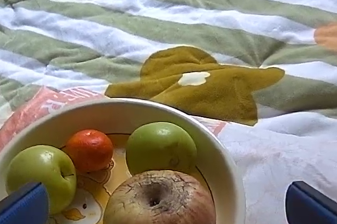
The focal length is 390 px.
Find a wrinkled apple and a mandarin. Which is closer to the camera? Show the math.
Wrinkled apple: at (159, 221), depth ≈ 22.5 cm
Mandarin: at (90, 149), depth ≈ 30.9 cm
Compare the depths: 22.5 < 30.9
Answer: wrinkled apple
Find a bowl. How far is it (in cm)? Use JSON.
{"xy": [232, 184], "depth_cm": 28.2}
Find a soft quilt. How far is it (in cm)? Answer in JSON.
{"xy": [211, 18], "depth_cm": 82.7}
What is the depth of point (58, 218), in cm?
29.5
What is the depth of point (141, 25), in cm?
82.8
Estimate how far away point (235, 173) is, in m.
0.286
